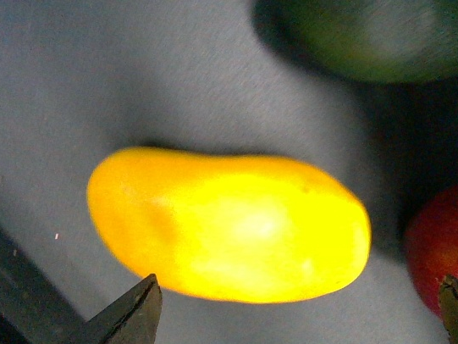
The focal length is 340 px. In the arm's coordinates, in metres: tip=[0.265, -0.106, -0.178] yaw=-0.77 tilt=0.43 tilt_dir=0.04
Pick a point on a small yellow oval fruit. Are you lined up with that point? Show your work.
Small yellow oval fruit: pixel (258, 229)
Going straight down, the gripper lands at: (265, 253)
Offset right in the image ≈ -0.002 m
Offset up in the image ≈ 0.009 m
Image right, in the arm's axes = (cos(yaw), sin(yaw)) = (cos(-0.77), sin(-0.77)) = (0.718, -0.696)
Image up, in the arm's axes = (-sin(yaw), cos(yaw)) = (0.696, 0.718)
Move = offset right · image right + offset up · image up = -0.002 · (0.718, -0.696) + 0.009 · (0.696, 0.718) = (0.005, 0.008) m
Goal = tip + move = (0.265, -0.106) + (0.005, 0.008) = (0.270, -0.098) m
Length of the move = √(0.005² + 0.008²) = 0.009 m
Lined up (within 0.02 m)? 0.009 < 0.02, so yes
